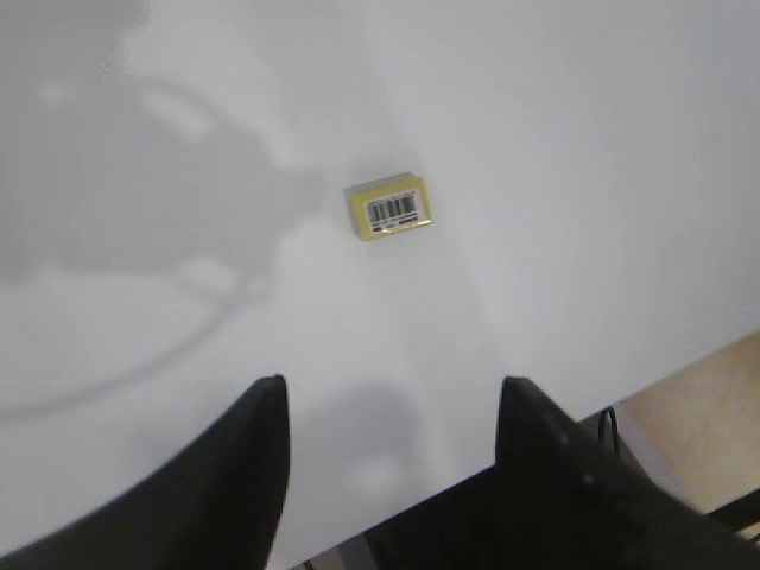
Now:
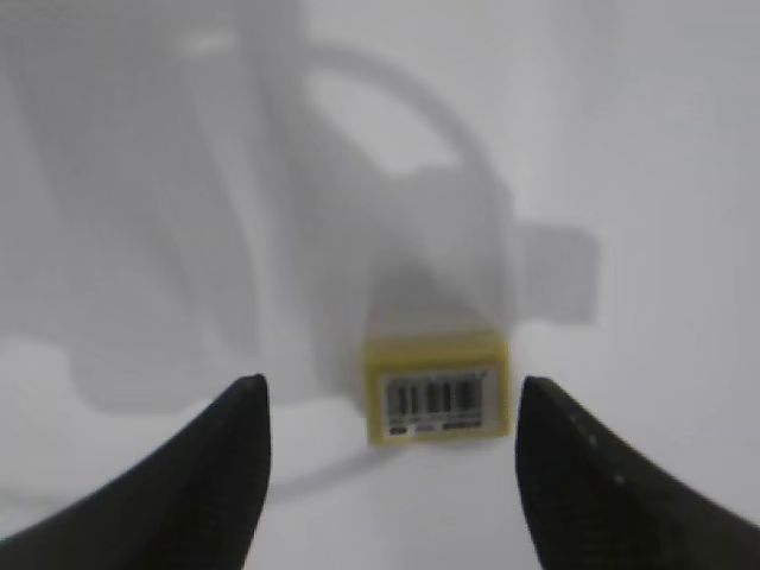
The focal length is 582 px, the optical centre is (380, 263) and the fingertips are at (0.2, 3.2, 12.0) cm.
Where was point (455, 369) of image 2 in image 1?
[399, 192]
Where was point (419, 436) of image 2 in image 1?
[388, 231]
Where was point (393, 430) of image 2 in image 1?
[375, 229]
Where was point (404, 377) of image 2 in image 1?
[375, 200]
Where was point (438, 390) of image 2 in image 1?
[393, 204]
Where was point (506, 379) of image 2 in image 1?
[424, 192]
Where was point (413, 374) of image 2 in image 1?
[379, 198]
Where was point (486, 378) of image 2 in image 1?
[415, 193]
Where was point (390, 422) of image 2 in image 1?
[372, 225]
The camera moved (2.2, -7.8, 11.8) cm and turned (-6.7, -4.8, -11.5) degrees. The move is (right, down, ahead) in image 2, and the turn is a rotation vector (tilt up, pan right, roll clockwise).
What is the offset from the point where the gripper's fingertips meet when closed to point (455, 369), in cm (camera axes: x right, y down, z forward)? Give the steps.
In image 1: (399, 192)
Lens distortion: small
Without the rotation = (399, 192) rotated by (6.7, 4.8, 11.5) degrees = (470, 132)
Parallax in y = 132 - 369 = -237 px
Pixels from centre = 132 - 263 = -131 px
Depth = (focal length * move down - pixels from centre * move ahead) / parallax = (582 * (-7.8) - (-131) * 11.8) / (-237) = (-4539.6 - (-1545.8)) / (-237) = -2993.8 / (-237) = 12.6 cm
Right of the camera = (x - centre x) * depth / focal length = (455 - 380) * 12.6 / 582 = 1.6 cm
Down from the camera = (y - centre y) * depth / focal length = (369 - 263) * 12.6 / 582 = 2.3 cm
From the fingertips = (right, down, depth) - fingertips = (1.6, 2.3, 12.6) - (0.2, 3.2, 12.0) = (1.4, -0.9, 0.6) cm
Between the fingers? maybe
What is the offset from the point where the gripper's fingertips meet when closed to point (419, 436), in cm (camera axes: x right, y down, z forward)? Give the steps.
In image 1: (388, 231)
Lens distortion: small
Without the rotation = (388, 231) rotated by (6.7, 4.8, 11.5) degrees = (450, 169)
Parallax in y = 169 - 436 = -267 px
Pixels from centre = 169 - 263 = -94 px
Depth = (focal length * move down - pixels from centre * move ahead) / parallax = (582 * (-7.8) - (-94) * 11.8) / (-267) = (-4539.6 - (-1109.2)) / (-267) = -3430.4 / (-267) = 12.8 cm
Right of the camera = (x - centre x) * depth / focal length = (419 - 380) * 12.8 / 582 = 0.9 cm
Down from the camera = (y - centre y) * depth / focal length = (436 - 263) * 12.8 / 582 = 3.8 cm
From the fingertips = (right, down, depth) - fingertips = (0.9, 3.8, 12.8) - (0.2, 3.2, 12.0) = (0.7, 0.6, 0.8) cm
Between the fingers? yes
